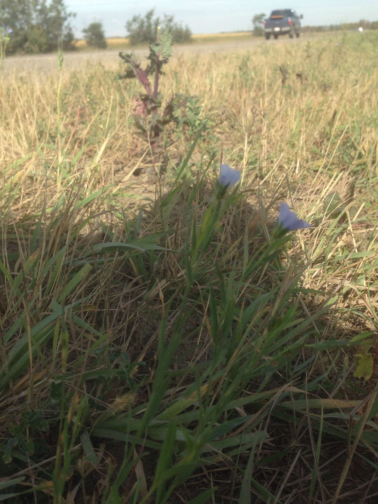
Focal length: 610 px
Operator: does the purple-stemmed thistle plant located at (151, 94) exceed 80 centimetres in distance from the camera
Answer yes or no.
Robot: yes
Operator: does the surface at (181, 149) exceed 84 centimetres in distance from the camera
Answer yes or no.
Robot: yes
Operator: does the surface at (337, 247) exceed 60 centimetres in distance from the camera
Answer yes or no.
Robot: yes
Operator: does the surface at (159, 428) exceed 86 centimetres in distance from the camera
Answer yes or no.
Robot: yes
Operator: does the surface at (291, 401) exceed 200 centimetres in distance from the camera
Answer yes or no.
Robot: no
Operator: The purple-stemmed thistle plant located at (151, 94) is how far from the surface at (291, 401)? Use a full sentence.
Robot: Measured in 3D, the distance from the surface at (291, 401) to the purple-stemmed thistle plant located at (151, 94) is 86.1 centimetres.
